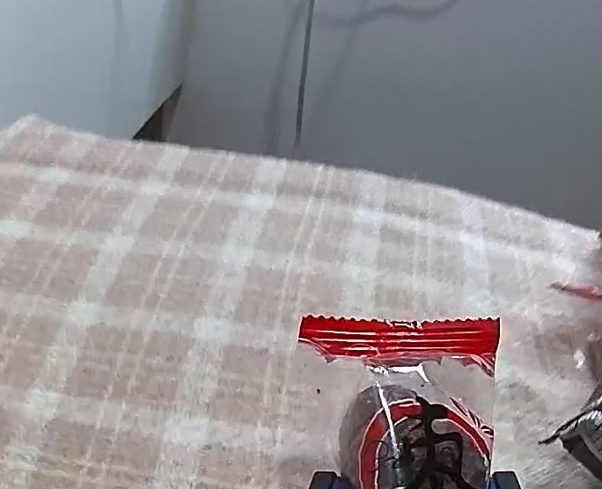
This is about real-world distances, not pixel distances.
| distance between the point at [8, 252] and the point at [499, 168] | 601 millimetres |
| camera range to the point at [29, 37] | 296 millimetres |
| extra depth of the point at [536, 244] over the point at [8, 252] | 48 millimetres |
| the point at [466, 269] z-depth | 215 millimetres |
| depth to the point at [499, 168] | 660 millimetres |
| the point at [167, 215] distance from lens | 220 millimetres |
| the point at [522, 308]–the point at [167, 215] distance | 149 millimetres |
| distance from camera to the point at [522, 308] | 203 millimetres |
